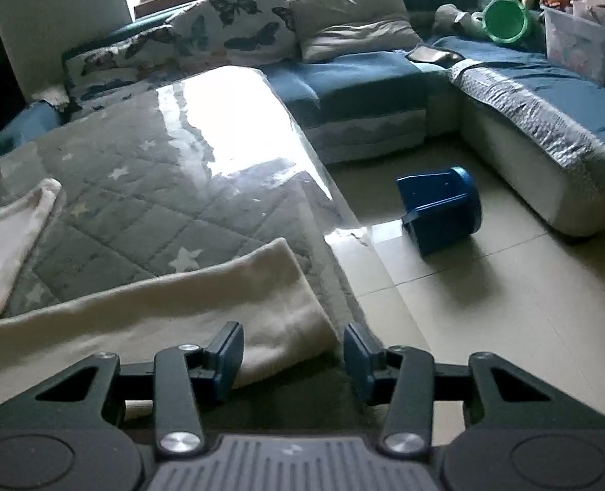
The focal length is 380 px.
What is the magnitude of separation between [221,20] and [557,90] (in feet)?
4.807

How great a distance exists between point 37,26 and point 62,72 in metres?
0.333

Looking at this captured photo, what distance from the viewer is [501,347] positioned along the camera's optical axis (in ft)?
2.824

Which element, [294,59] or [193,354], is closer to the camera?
[193,354]

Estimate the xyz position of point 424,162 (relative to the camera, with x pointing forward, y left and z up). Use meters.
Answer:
(1.481, -0.500, 0.337)

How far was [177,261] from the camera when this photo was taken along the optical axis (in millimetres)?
241

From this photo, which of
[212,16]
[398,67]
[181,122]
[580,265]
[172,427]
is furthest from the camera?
[212,16]

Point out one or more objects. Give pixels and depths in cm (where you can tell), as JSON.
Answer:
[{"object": "blue stool", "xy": [441, 212], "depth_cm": 105.3}, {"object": "blue sofa", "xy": [369, 89], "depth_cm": 130.5}, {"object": "green bucket", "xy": [506, 19], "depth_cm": 142.5}, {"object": "cloth", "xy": [188, 309], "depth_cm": 19.5}, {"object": "clear storage box", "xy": [585, 37]}]

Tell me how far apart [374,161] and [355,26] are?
714 millimetres

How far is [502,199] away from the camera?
1.252 m

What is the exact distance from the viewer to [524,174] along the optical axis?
1.143 meters

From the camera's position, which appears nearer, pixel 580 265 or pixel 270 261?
pixel 270 261

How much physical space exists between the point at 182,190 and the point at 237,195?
0.181ft

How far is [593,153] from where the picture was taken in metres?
0.813

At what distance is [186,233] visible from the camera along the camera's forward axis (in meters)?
0.261

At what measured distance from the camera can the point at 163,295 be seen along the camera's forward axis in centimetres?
19.9

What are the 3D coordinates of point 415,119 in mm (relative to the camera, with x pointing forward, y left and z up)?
(1416, -451, 497)

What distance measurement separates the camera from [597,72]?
106.5cm
